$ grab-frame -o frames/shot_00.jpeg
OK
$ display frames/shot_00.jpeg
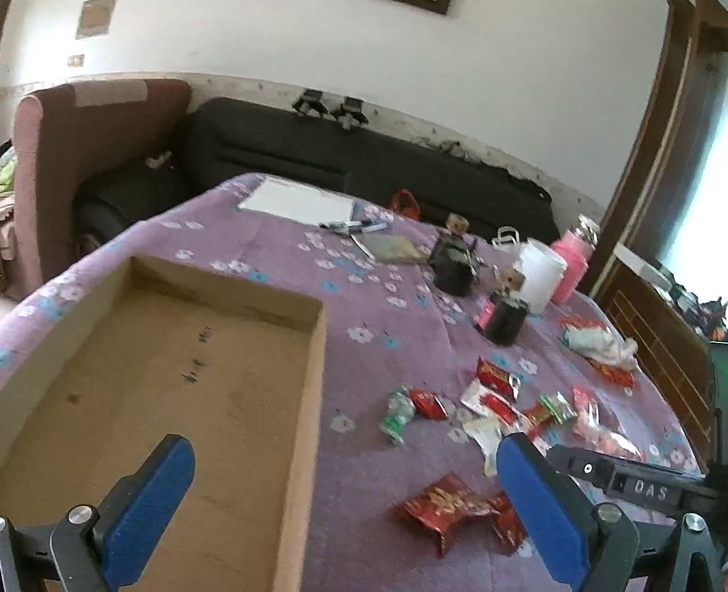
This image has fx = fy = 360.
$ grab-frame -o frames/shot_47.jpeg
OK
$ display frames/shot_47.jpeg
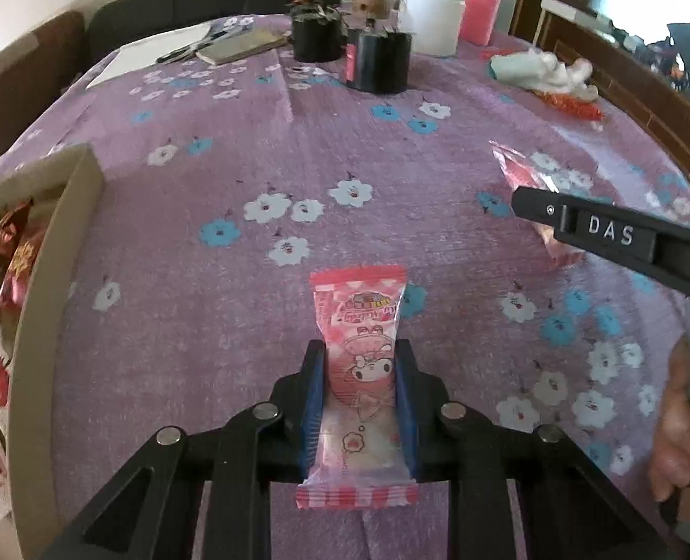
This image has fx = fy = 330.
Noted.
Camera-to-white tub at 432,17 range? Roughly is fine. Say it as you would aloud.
Twenty-nine centimetres.
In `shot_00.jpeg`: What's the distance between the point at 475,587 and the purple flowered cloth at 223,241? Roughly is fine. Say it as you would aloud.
Forty-six centimetres.
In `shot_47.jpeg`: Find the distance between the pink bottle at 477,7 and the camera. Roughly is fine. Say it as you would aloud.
Thirty-three centimetres.
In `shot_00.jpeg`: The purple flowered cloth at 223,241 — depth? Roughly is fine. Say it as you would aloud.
Forty-five centimetres.
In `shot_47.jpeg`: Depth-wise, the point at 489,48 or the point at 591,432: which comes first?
The point at 591,432.
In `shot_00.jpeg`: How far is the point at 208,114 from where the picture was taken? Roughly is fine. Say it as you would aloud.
One hundred forty-five centimetres.
